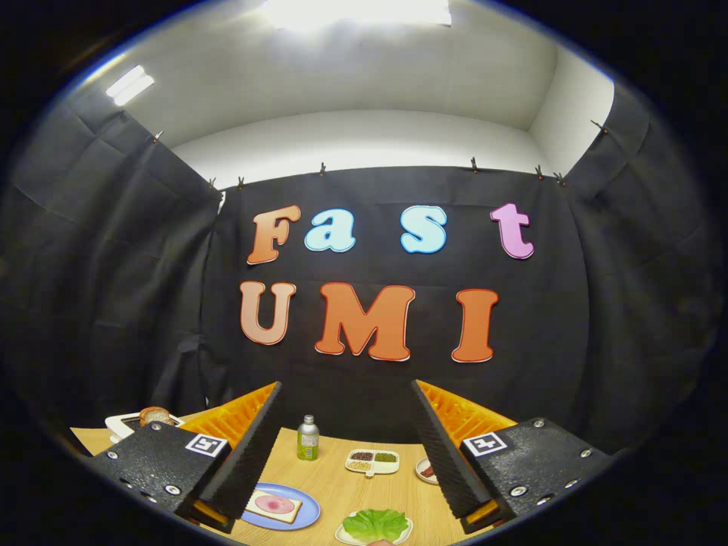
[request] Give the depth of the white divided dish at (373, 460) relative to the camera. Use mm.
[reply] 550 millimetres
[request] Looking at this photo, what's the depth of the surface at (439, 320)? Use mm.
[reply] 884 millimetres
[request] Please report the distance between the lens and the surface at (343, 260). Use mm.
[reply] 1050 millimetres
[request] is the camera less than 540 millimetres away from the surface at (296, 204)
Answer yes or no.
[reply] No
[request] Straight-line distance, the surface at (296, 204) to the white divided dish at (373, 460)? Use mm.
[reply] 1338 millimetres
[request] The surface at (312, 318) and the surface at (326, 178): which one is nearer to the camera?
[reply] The surface at (312, 318)
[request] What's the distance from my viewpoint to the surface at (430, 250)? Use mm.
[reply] 980 millimetres
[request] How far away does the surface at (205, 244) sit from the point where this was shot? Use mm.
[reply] 1271 millimetres
